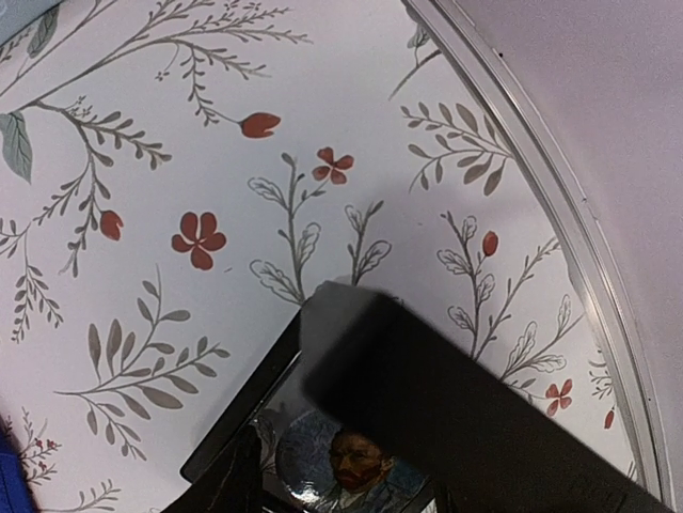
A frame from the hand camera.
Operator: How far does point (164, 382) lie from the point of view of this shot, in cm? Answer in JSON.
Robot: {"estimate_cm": 9.9}
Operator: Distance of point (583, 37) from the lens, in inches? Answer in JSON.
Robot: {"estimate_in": 4.4}
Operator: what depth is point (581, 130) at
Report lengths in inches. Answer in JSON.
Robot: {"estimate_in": 5.9}
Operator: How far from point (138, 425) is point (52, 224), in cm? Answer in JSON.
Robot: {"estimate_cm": 7.4}
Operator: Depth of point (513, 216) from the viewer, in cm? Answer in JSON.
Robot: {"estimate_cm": 11.4}
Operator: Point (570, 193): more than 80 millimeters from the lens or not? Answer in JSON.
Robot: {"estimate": true}
